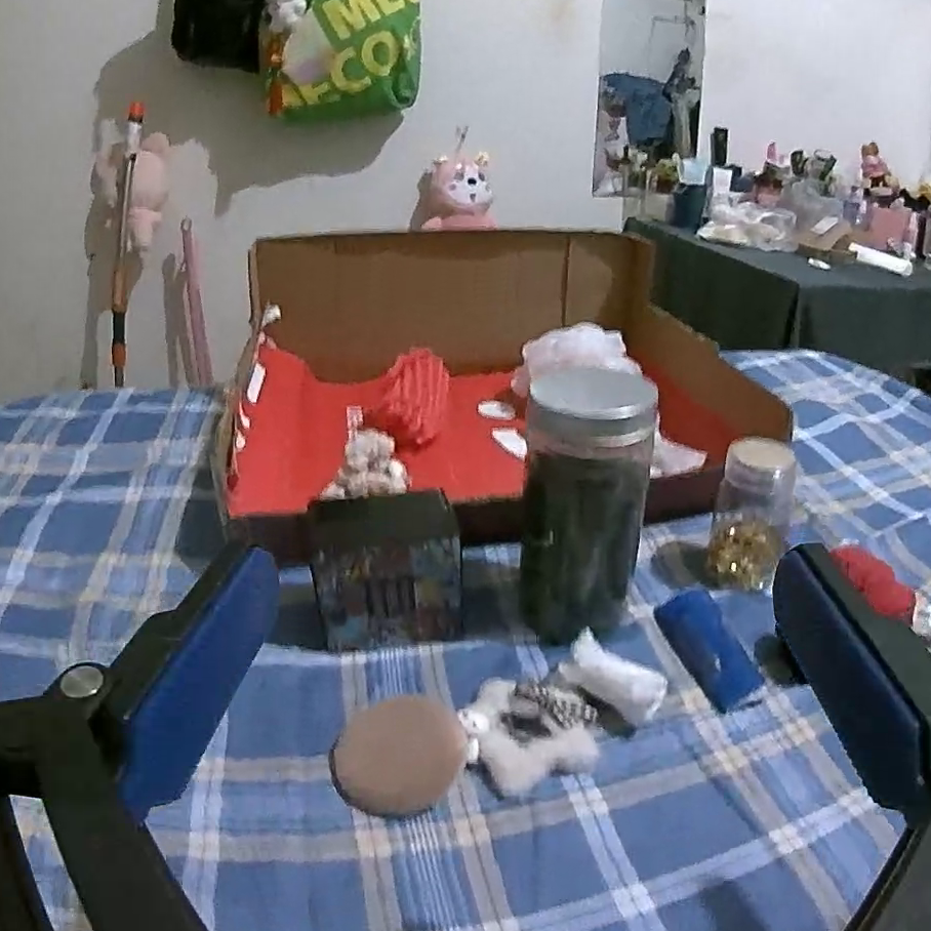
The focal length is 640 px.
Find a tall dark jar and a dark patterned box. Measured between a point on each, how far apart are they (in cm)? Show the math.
Tall dark jar: at (589, 512), depth ≈ 26.2 cm
Dark patterned box: at (383, 572), depth ≈ 26.2 cm
Offset across the image ≈ 9.3 cm
Depth offset = 26.2 - 26.2 = 0.0 cm
Distance = sqrt(offset across the image^2 + depth offset^2) = sqrt(9.3^2 + 0.0^2) = 9.3 cm
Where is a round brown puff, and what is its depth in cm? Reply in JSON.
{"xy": [398, 755], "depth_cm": 20.7}
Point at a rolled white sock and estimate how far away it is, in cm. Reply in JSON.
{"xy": [619, 674], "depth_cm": 24.2}
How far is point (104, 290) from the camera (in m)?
1.225
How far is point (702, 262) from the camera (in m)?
1.219
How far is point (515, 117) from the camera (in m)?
1.376
